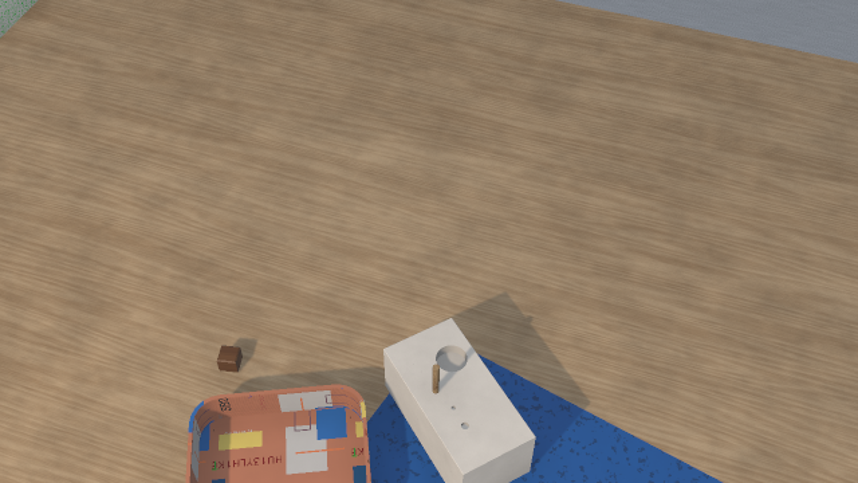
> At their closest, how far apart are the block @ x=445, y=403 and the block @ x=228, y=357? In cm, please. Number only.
15.9
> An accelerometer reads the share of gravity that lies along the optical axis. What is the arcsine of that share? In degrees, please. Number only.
50
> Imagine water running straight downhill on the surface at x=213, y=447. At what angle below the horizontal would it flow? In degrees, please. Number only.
0
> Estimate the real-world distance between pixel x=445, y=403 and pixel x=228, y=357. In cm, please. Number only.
24.9
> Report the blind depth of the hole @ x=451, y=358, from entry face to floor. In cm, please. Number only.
1.3
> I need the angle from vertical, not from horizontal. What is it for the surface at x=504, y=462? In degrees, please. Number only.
0
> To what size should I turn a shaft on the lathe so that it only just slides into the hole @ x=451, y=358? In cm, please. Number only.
3.2
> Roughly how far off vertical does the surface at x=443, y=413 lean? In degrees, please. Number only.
90
